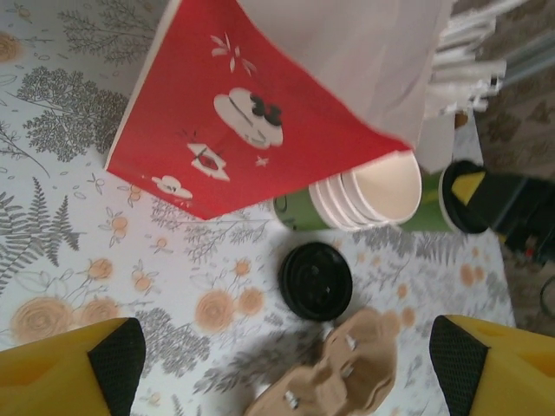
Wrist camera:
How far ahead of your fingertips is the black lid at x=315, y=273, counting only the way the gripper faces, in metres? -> Approximately 0.254 m.
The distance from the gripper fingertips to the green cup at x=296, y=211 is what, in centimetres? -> 26.3 cm.
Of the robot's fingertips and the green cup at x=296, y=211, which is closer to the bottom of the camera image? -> The robot's fingertips are nearer the bottom of the camera image than the green cup at x=296, y=211.
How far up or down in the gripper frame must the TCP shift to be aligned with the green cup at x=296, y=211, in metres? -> Go 0.086 m down.
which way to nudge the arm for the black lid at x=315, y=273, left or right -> From what I can see, right.
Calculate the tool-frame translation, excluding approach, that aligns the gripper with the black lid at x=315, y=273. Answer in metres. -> Shift 0.038 m right and 0.170 m down.
